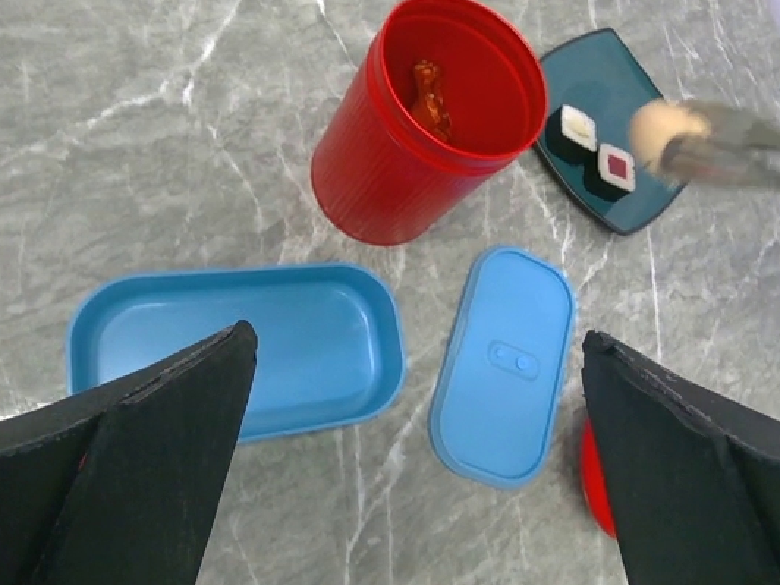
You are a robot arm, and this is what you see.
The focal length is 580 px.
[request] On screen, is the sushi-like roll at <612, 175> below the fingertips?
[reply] no
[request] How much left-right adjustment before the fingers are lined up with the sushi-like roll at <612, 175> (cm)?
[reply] right 16
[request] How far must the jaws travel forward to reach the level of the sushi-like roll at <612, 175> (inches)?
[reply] 12
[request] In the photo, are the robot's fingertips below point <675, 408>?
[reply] no
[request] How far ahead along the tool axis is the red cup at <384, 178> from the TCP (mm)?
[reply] 182
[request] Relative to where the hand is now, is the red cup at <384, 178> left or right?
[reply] left
